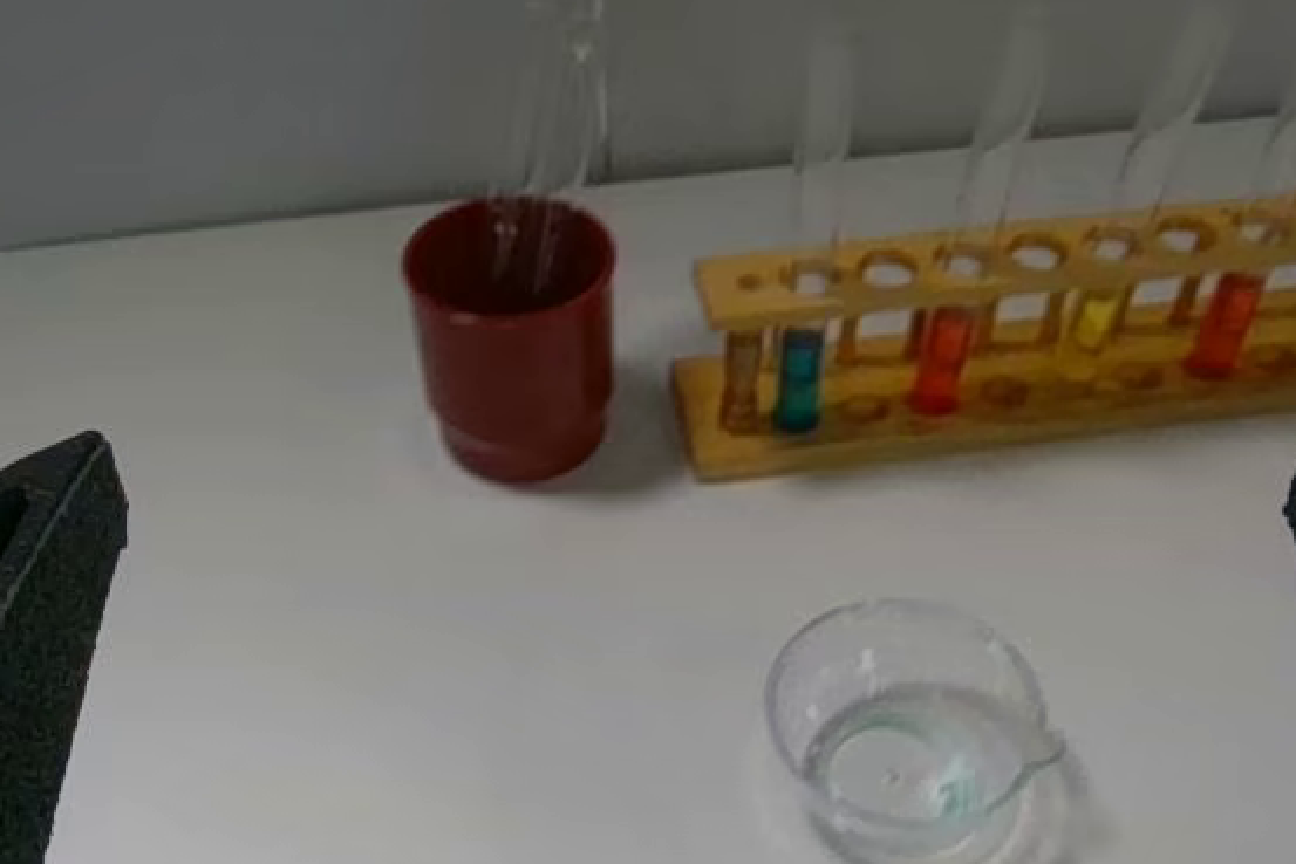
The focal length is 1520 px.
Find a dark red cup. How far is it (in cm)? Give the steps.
Pixel: (512, 333)
Opposite edges: (508, 200), (508, 481)
Apparent span = 481 - 200 = 281 px
Real span ≈ 11.1 cm
Depth = focal length · real span / apparent span = 1520 · 11.1 / 281 = 60.0 cm
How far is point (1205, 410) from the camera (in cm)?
61.7
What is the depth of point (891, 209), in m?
0.731
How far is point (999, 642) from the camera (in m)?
0.524
